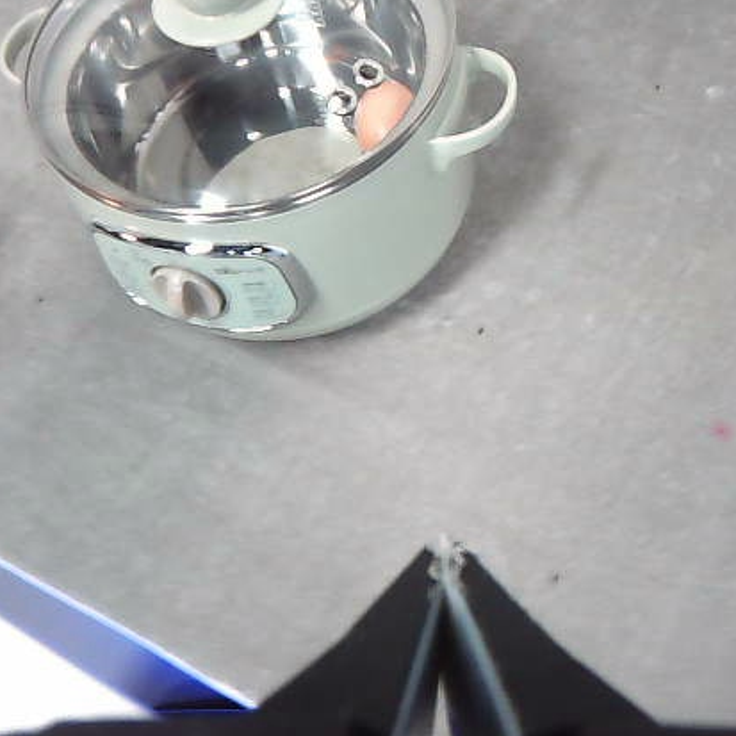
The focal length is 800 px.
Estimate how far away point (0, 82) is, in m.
0.63
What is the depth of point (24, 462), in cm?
49.2
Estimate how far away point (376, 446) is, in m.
0.48
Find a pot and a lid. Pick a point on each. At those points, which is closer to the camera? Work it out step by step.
Pot: at (273, 236), depth ~ 40.4 cm
Lid: at (252, 91), depth ~ 53.3 cm
Compare the depths: 40.4 < 53.3
Closer to the camera: pot
